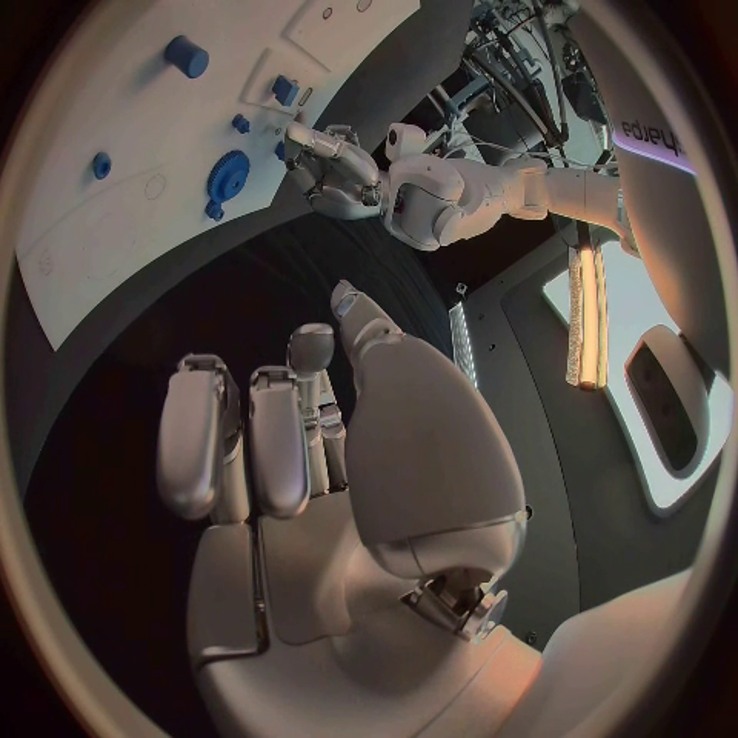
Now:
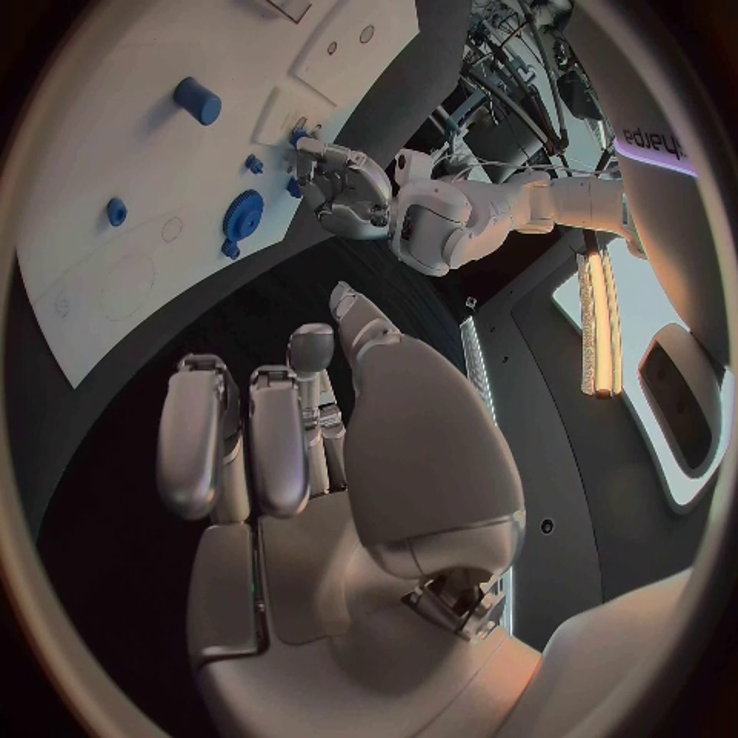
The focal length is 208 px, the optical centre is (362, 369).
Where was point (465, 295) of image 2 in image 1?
[455, 281]
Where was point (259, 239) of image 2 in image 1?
[244, 201]
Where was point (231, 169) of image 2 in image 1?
[217, 128]
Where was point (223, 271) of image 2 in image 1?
[207, 233]
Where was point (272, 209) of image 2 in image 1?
[259, 172]
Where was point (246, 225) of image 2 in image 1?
[231, 186]
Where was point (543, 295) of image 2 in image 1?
[533, 288]
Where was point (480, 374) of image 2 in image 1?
[466, 359]
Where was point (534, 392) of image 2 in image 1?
[519, 382]
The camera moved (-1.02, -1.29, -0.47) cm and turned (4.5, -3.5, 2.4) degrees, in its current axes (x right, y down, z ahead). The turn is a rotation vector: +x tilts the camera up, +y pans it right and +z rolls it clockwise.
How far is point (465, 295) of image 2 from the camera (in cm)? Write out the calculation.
Same point in image 1: (455, 281)
Lens distortion: too large to triangulate
Estimated depth ≈ 287.2 cm
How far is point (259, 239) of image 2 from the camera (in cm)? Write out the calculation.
Same point in image 1: (244, 201)
Lens distortion: too large to triangulate
Estimated depth ≈ 30.6 cm
